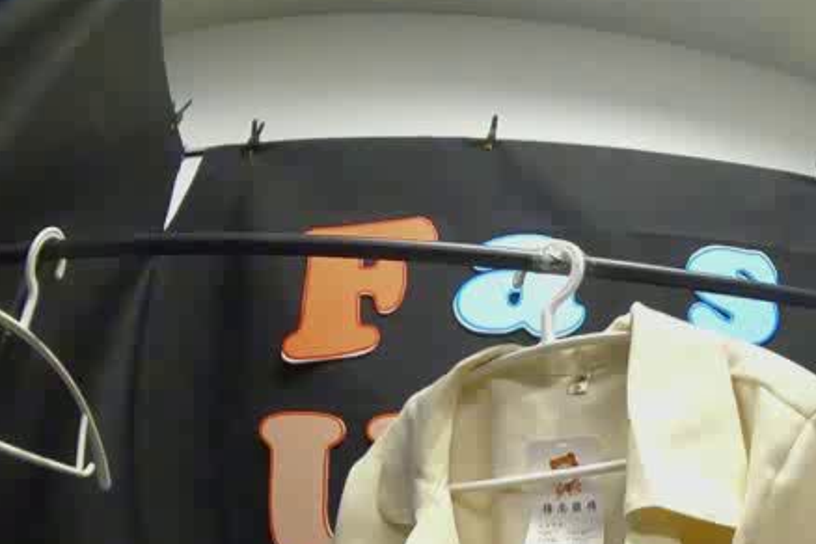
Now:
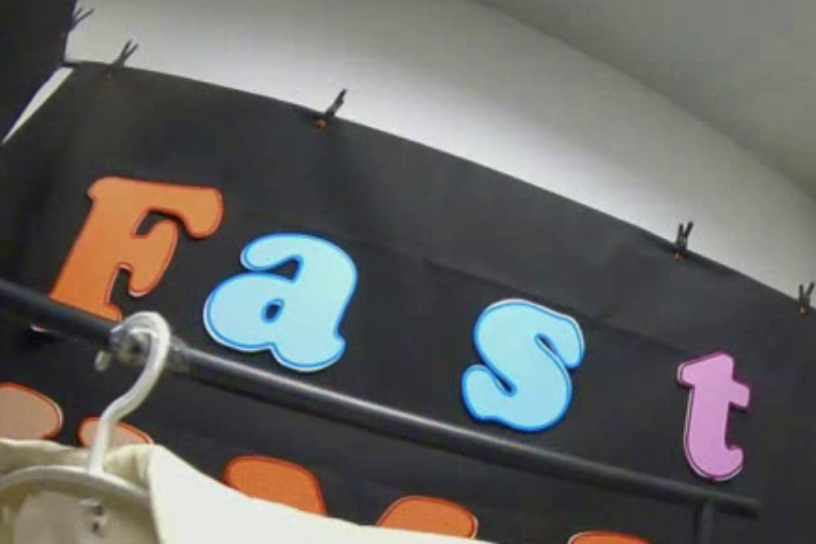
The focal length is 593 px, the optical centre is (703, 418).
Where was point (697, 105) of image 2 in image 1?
[773, 56]
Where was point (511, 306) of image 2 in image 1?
[709, 252]
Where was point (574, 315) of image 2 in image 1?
[761, 249]
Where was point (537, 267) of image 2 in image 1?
[714, 219]
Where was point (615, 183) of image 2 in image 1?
[747, 140]
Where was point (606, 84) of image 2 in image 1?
[684, 59]
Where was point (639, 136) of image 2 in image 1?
[735, 97]
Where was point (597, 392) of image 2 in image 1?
[797, 306]
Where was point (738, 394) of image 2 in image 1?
out of view
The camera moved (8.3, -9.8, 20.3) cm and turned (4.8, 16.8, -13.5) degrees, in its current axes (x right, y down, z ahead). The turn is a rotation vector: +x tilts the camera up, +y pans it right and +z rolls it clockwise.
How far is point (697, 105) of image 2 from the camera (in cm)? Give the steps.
Same point in image 1: (773, 56)
Lens distortion: too large to triangulate
Estimated depth ≈ 264.0 cm
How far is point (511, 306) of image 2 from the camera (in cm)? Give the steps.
Same point in image 1: (709, 252)
Lens distortion: too large to triangulate
Estimated depth ≈ 100.0 cm
